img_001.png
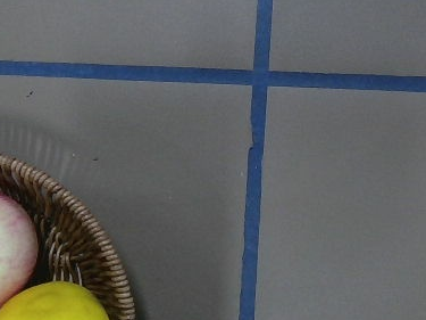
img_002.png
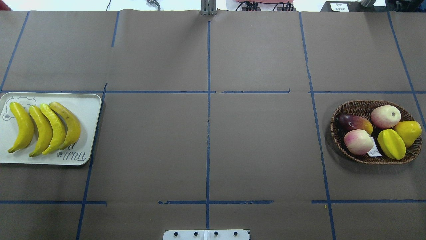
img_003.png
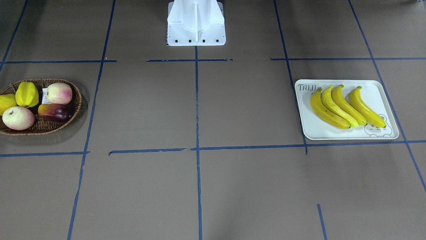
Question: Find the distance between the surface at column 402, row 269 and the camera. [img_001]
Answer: 33.8 cm

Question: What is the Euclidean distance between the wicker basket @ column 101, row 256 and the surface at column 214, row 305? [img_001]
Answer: 8.4 cm

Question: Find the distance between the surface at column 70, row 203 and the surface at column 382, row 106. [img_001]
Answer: 20.4 cm

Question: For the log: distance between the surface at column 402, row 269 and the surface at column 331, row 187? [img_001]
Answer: 7.0 cm

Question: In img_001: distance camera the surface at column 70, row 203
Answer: 31.9 cm

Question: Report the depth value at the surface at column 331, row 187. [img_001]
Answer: 34.2 cm

